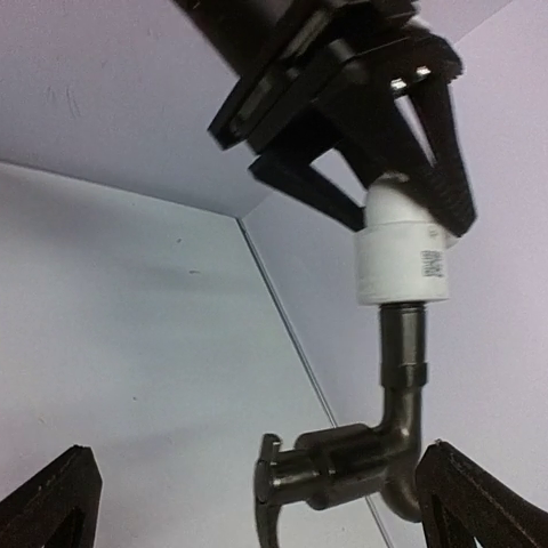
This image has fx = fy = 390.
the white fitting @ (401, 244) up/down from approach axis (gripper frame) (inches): up: 1.4
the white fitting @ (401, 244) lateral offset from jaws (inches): right: 2.0
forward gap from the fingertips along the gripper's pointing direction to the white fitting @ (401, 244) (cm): 6.6
